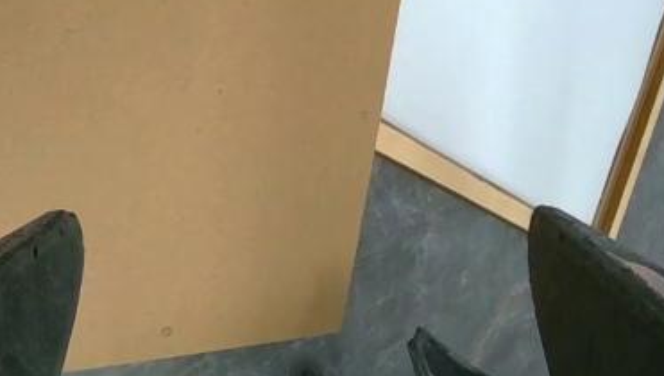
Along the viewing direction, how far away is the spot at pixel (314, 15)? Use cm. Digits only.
36.5
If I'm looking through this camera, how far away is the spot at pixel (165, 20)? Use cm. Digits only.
32.1
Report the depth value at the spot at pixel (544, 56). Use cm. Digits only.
54.7
